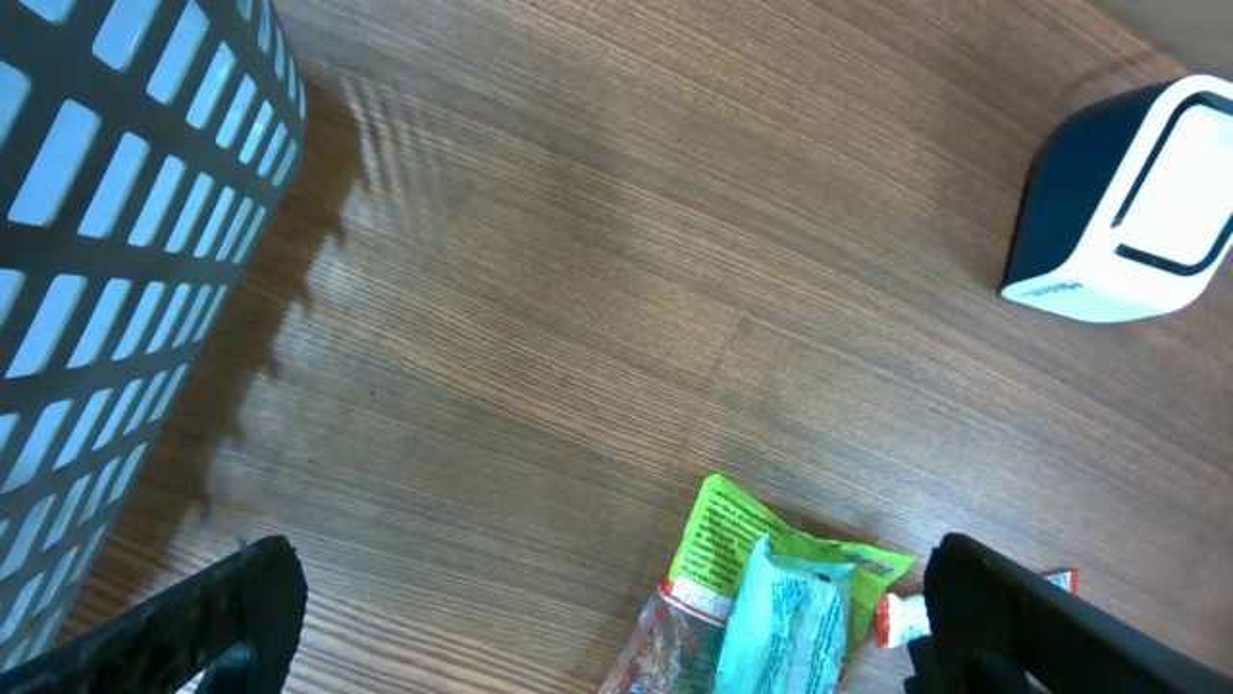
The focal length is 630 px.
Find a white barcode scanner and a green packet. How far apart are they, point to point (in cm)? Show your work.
White barcode scanner: at (1120, 249), depth ≈ 32.6 cm
Green packet: at (729, 519), depth ≈ 33.5 cm
Difference across the image ≈ 25.0 cm
Depth difference = 33.5 - 32.6 = 0.9 cm
Total distance = √(difference across the image² + depth difference²) = √(25.0² + 0.9²) = 25.0 cm
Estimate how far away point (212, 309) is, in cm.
28.6
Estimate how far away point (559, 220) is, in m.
0.335
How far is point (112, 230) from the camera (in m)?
0.170
